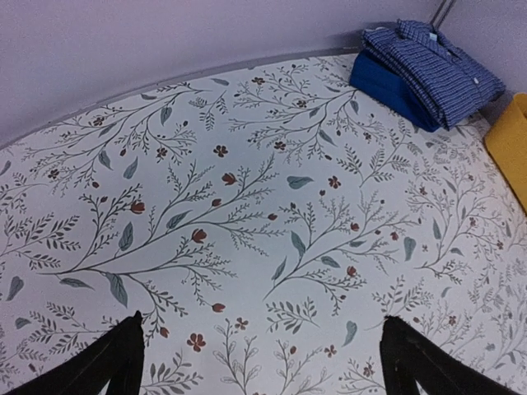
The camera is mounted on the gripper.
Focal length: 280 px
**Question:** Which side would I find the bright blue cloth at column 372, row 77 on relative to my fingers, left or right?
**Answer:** Right.

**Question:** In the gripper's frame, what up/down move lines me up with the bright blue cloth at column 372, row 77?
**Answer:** Up 8.3 cm.

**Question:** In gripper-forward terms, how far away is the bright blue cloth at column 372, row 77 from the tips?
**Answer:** 39.0 cm.

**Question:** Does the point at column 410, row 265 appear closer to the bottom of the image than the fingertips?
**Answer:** No.

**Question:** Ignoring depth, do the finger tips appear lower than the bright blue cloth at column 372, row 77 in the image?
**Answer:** Yes.

